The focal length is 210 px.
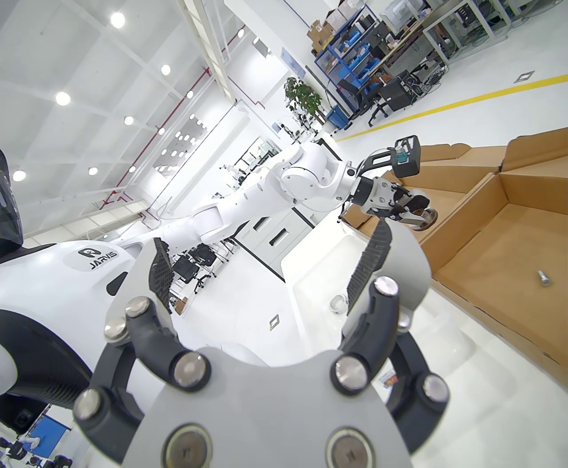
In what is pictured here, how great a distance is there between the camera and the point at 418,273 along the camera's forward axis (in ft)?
0.248

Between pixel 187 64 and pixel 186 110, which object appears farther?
pixel 186 110

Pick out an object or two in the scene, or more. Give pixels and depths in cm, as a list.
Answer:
- bushing (427,217): 40.2 cm

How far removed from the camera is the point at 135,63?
11.612 ft

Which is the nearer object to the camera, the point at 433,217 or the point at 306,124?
the point at 433,217

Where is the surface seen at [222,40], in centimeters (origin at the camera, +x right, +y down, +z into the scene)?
(-119.8, -442.4, 482.9)

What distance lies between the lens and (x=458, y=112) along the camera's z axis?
1.925m

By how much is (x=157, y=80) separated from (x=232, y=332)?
4.972m

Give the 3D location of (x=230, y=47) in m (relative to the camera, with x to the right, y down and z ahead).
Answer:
(-1.108, -4.626, 5.261)

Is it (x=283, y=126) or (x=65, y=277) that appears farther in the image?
(x=283, y=126)

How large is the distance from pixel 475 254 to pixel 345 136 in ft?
15.360

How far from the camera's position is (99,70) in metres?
3.096

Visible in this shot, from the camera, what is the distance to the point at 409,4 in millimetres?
2865

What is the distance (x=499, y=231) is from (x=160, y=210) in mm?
6703

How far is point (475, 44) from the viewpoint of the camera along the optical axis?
2540mm

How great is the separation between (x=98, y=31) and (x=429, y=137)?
14.295 feet

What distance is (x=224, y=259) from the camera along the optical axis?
4.652m

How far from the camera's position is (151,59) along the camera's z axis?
147.53 inches
